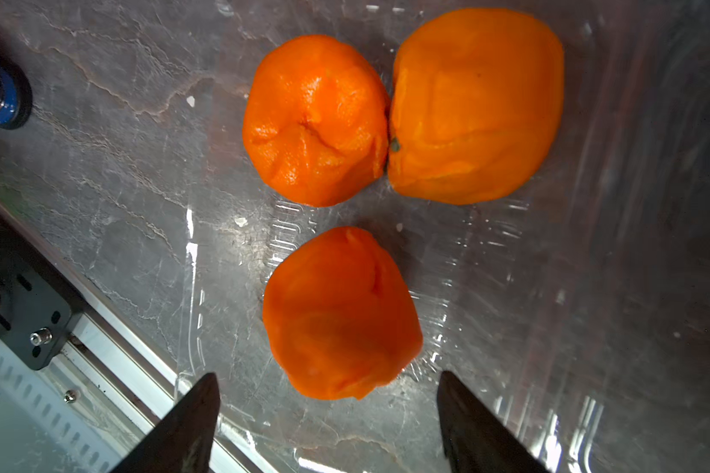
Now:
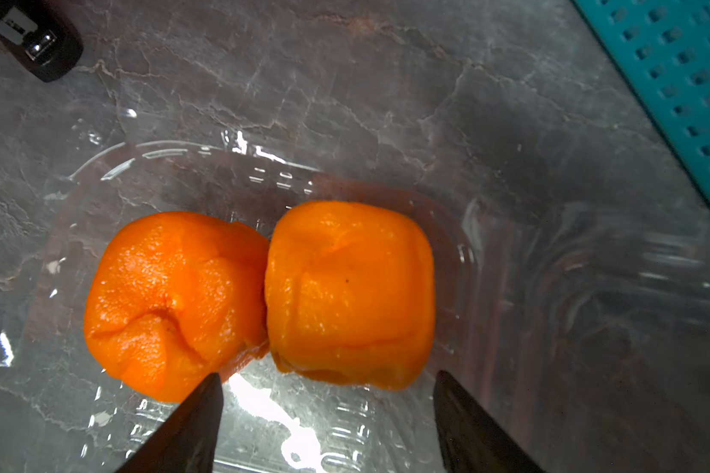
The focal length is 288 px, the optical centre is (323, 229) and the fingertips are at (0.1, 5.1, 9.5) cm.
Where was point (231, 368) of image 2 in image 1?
[362, 169]
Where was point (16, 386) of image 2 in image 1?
[176, 197]
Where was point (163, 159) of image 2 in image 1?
out of view
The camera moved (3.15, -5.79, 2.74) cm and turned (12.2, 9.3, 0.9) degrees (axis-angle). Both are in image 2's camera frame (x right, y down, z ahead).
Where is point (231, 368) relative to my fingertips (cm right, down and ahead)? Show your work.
Match in image 1: (362, 169)
Lens distortion: small, but non-square pixels can throw off triangulation
Depth by eye ~ 11.0 cm
Right of the camera ~ -3.5 cm
Down from the camera ~ 4.9 cm
Offset = (right, down, depth) - fingertips = (-3.5, 4.9, 11.0) - (0.1, 5.1, 9.5) = (-3.6, -0.2, 1.5) cm
If I closed now, would that point be between the fingertips? maybe
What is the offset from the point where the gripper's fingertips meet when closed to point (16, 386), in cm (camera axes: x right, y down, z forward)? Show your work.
Match in image 1: (176, 197)
Lens distortion: small, but non-square pixels can throw off triangulation
Depth by eye ~ 15.6 cm
Right of the camera ~ -16.7 cm
Down from the camera ~ 8.0 cm
Offset = (right, down, depth) - fingertips = (-16.7, 8.0, 15.6) - (0.1, 5.1, 9.5) = (-16.8, 2.9, 6.1) cm
If I closed now, would that point be between the fingertips? no
